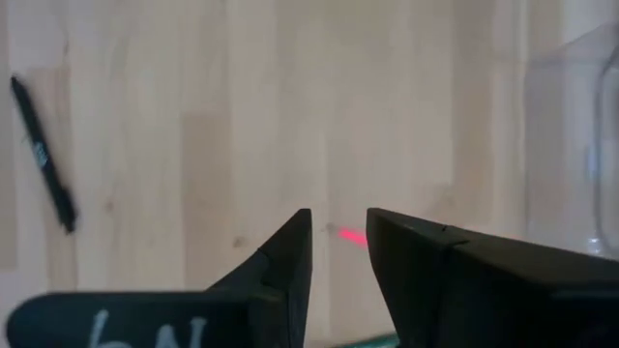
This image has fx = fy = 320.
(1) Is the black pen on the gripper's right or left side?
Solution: left
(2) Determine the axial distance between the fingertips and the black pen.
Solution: About 159 millimetres, forward only.
